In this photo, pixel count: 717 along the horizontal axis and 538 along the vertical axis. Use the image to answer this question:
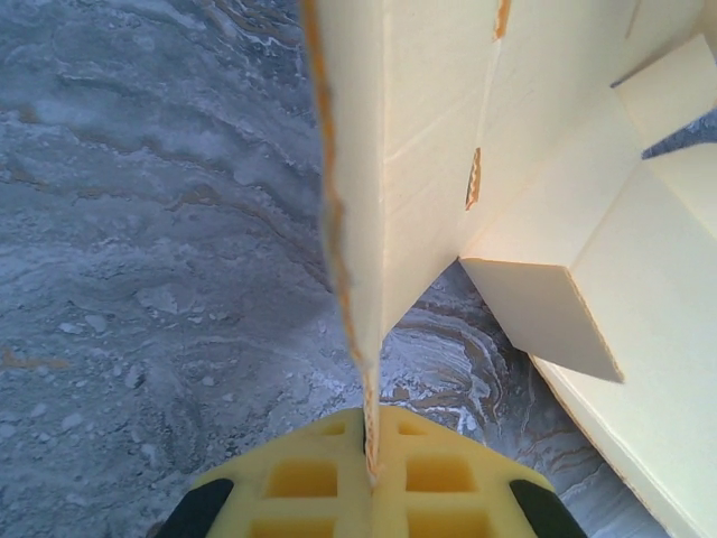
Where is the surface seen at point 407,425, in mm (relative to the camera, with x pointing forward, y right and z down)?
(81, 8, 29)

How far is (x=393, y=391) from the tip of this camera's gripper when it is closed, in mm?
43

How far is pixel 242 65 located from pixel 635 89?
18.8cm

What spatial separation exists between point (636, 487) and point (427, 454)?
0.13 m

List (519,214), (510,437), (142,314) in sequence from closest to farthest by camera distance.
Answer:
(142,314) < (510,437) < (519,214)

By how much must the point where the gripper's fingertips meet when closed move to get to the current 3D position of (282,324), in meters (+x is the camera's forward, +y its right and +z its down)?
(0.037, -0.025, -0.019)

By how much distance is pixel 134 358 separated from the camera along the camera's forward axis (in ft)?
0.37

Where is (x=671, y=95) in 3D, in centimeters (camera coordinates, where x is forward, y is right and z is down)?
(21.5, 15.2, -8.6)

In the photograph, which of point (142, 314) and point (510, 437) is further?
point (510, 437)

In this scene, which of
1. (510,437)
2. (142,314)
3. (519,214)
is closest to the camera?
(142,314)

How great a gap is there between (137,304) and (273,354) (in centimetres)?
3.9

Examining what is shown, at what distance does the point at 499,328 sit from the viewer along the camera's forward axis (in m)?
0.16

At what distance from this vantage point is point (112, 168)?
0.13m

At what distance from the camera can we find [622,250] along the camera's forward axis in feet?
0.63

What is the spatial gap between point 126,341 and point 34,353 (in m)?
0.02

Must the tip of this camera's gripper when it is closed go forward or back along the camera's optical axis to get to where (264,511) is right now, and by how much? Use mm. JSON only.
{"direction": "back", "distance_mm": 36}

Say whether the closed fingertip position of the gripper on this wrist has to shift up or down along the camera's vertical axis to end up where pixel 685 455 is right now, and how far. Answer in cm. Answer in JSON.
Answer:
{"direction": "down", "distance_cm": 3.5}

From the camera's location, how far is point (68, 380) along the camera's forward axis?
10.6 cm

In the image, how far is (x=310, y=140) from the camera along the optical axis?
6.06 inches

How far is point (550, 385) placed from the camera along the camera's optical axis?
0.504 feet

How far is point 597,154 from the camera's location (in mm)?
207

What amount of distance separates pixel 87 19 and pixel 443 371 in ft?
0.53

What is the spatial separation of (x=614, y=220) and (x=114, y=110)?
0.666 ft

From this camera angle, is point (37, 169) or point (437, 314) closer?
point (37, 169)

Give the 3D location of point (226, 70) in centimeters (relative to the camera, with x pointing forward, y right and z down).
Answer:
(15.0, -4.7, -6.9)

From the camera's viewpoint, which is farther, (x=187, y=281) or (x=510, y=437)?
(x=510, y=437)

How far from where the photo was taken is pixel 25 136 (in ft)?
0.39
